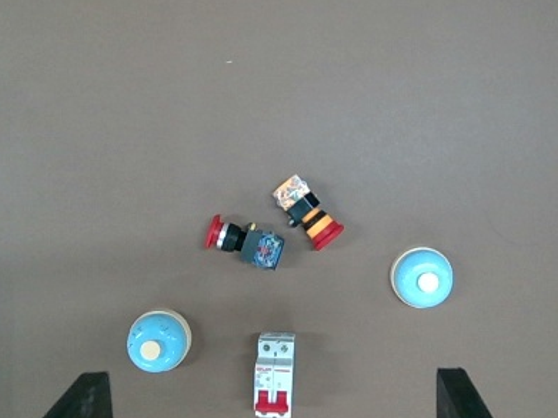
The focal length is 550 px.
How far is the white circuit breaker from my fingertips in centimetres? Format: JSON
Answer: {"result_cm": 38.3}
